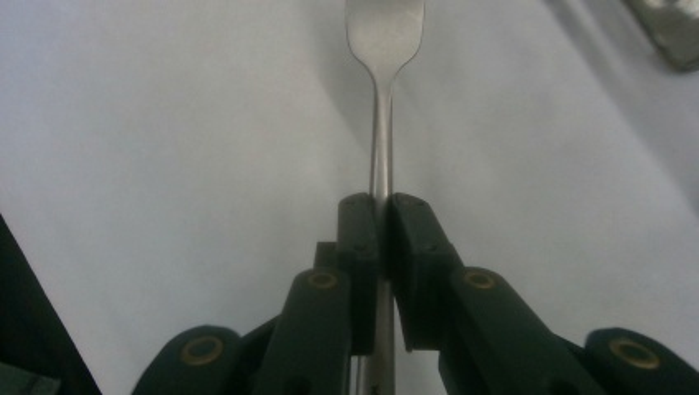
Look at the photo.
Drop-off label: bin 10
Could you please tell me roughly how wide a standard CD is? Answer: About 12 cm
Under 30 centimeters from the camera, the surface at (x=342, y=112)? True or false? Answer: True.
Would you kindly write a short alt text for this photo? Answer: A dark gripper holds a silver metal utensil by its handle over a pale surface.
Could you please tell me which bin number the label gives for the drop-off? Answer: Bin 10
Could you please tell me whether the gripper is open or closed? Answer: Closed on an object
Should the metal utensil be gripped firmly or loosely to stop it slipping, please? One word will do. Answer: Firmly
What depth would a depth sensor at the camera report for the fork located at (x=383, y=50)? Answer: 8.9 centimeters.
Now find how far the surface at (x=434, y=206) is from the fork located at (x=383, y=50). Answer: 6.7 centimeters.
